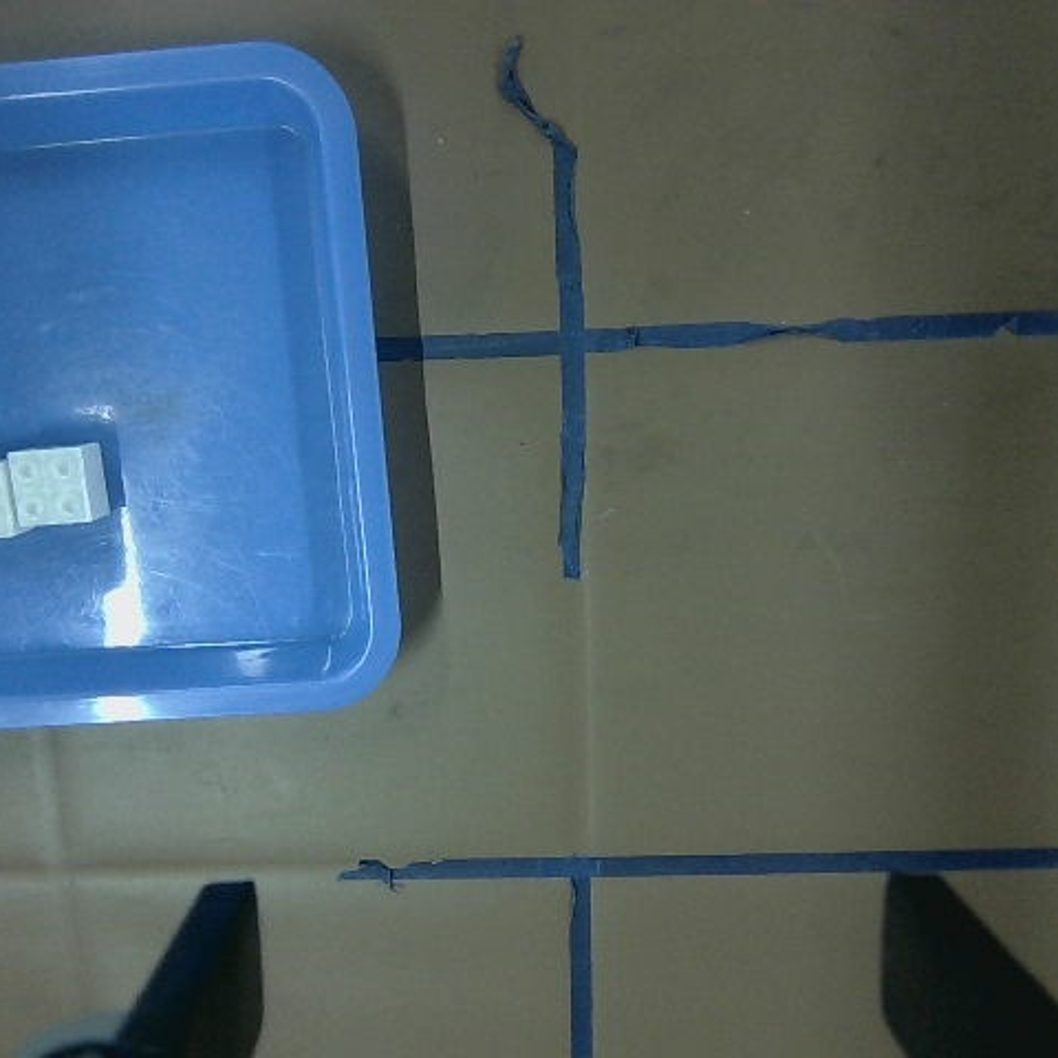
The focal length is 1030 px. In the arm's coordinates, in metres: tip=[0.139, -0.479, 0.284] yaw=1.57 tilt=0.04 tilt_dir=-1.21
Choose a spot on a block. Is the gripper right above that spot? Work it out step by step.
Block: at (60, 486)
Spot straight below the gripper: (546, 577)
Error right in the picture ~ -0.203 m
Error up in the picture ~ 0.046 m
Picture right, in the arm's axes = (cos(yaw), sin(yaw)) = (cos(1.57), sin(1.57)) = (0.001, 1.000)
Picture up, in the arm's axes = (-sin(yaw), cos(yaw)) = (-1.000, 0.001)
Move = error right * picture right + error up * picture up = -0.203 * (0.001, 1.000) + 0.046 * (-1.000, 0.001) = (-0.046, -0.203) m
Goal = tip + move = (0.139, -0.479) + (-0.046, -0.203) = (0.093, -0.682) m
Distance to move = sqrt((-0.046)**2 + (-0.203)**2) = 0.208 m
Lined up (within 0.02 m)? 0.208 >= 0.02, so no
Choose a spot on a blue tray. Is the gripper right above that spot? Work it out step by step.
Blue tray: at (71, 252)
Spot straight below the gripper: (546, 577)
Error right in the picture ~ -0.196 m
Error up in the picture ~ 0.143 m
Picture right, in the arm's axes = (cos(yaw), sin(yaw)) = (cos(1.57), sin(1.57)) = (0.001, 1.000)
Picture up, in the arm's axes = (-sin(yaw), cos(yaw)) = (-1.000, 0.001)
Move = error right * picture right + error up * picture up = -0.196 * (0.001, 1.000) + 0.143 * (-1.000, 0.001) = (-0.143, -0.196) m
Goal = tip + move = (0.139, -0.479) + (-0.143, -0.196) = (-0.004, -0.675) m
Distance to move = sqrt((-0.143)**2 + (-0.196)**2) = 0.243 m
Lined up (within 0.02 m)? 0.243 >= 0.02, so no
